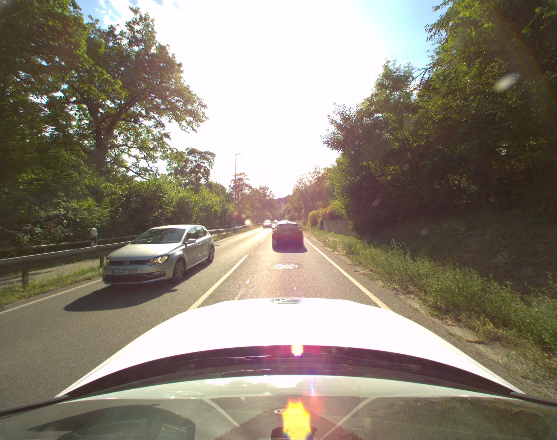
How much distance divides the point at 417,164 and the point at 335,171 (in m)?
5.23

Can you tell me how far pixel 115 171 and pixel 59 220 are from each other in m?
13.3

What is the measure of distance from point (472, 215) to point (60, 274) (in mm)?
13728

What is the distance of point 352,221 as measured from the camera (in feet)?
41.3

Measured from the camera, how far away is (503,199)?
727 cm

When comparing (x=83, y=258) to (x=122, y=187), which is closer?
(x=83, y=258)

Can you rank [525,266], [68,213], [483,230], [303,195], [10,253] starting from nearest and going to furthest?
[525,266] → [483,230] → [10,253] → [68,213] → [303,195]

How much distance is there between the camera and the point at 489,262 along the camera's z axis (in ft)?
15.4

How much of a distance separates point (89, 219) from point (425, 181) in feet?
52.6

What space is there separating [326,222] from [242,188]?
1320 inches

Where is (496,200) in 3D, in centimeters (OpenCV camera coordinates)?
(743, -61, 724)

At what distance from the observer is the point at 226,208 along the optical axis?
31927 millimetres

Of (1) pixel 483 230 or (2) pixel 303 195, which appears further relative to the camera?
(2) pixel 303 195

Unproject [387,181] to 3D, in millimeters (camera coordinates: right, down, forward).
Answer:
(5759, -1989, 11398)

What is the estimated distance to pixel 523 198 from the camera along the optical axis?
6226mm

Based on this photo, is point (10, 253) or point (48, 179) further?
point (48, 179)

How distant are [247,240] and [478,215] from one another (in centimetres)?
1309

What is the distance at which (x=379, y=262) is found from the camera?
19.6 feet

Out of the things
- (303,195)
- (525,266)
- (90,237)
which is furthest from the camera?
(303,195)

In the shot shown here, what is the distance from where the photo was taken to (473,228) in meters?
6.26

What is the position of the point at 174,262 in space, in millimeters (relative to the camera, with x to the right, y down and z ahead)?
(-3728, 1482, 7214)

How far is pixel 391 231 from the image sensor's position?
9971 mm

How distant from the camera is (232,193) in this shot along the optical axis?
54789mm
